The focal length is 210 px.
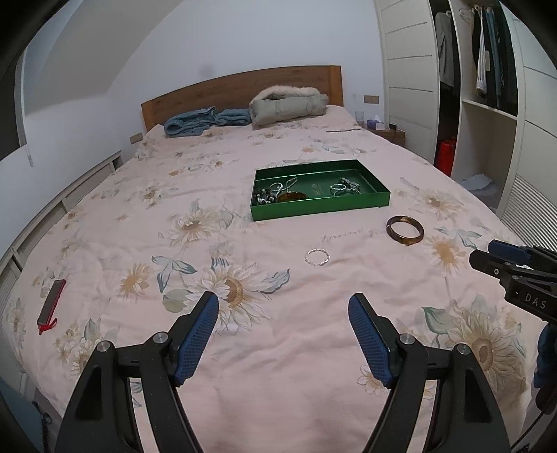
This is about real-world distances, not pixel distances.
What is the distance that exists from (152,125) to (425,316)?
7.446 ft

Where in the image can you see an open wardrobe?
(487, 87)

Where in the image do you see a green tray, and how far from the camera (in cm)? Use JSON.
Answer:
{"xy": [320, 206], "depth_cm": 42.2}

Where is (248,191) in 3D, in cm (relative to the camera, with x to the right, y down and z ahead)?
(-9.1, -12.0, 54.4)

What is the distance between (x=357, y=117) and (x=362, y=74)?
0.46 meters

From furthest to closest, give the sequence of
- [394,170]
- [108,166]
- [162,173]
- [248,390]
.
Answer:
1. [108,166]
2. [162,173]
3. [394,170]
4. [248,390]

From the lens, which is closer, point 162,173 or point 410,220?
point 410,220

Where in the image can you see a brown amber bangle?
(405, 230)

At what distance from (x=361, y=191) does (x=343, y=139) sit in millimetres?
565

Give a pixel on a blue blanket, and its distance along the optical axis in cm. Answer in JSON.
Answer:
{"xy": [205, 120], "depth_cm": 133.9}

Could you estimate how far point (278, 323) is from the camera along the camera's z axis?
24.9 cm

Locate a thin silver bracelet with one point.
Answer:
(317, 257)

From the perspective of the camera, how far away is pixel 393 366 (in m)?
0.06

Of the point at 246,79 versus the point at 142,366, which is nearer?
the point at 142,366

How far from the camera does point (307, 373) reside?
0.644 feet

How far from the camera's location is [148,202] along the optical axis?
0.60 meters

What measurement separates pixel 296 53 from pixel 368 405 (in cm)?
208.1

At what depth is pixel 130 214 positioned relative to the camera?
554 mm

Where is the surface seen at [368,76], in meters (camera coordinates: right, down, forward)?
(0.796, -1.493, 1.456)

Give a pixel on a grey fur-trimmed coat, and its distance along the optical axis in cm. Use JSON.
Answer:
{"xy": [289, 105], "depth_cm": 122.3}

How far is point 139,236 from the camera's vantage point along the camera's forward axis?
0.44 meters

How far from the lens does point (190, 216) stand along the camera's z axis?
476 millimetres

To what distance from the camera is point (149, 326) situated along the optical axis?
0.25m
